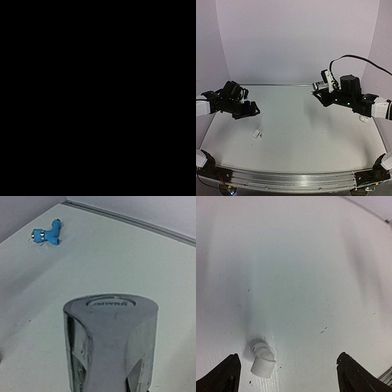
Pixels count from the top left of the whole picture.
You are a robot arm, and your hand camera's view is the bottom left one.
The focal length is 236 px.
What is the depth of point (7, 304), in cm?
50.5
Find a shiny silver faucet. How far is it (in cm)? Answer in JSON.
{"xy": [110, 350], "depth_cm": 6.8}
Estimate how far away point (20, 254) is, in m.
0.628
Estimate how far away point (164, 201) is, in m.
0.571
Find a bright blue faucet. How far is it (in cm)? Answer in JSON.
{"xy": [48, 236], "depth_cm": 62.7}
